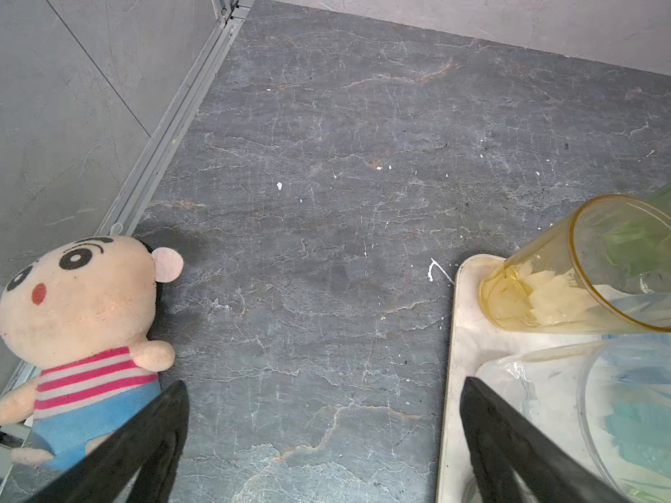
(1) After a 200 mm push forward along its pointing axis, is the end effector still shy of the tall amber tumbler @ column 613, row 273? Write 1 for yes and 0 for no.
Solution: 0
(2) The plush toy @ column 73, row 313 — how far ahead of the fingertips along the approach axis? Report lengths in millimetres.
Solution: Along the tool axis, the plush toy sits beyond the tool tip by 105 mm.
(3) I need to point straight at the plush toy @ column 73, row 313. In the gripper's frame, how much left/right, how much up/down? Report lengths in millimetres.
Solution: To center the plush toy @ column 73, row 313 on the tool axis, the gripper moves 191 mm left and 54 mm down.
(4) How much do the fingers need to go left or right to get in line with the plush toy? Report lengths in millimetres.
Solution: For the fingers to line up with the plush toy, the hand should shift 191 mm left.
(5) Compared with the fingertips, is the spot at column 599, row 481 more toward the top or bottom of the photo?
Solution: The spot at column 599, row 481 is nearer the bottom of the photo than the fingertips.
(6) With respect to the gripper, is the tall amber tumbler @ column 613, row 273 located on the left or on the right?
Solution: Horizontally, the tall amber tumbler @ column 613, row 273 is offset from the gripper to the right.
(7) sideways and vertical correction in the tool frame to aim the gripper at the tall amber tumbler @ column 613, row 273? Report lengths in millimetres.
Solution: To line the gripper up with the tall amber tumbler @ column 613, row 273 in its own frame, it should move 222 mm right and 31 mm down.
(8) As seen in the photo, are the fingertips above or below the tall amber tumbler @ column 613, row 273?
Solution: In the photo, the fingertips are below the tall amber tumbler @ column 613, row 273.
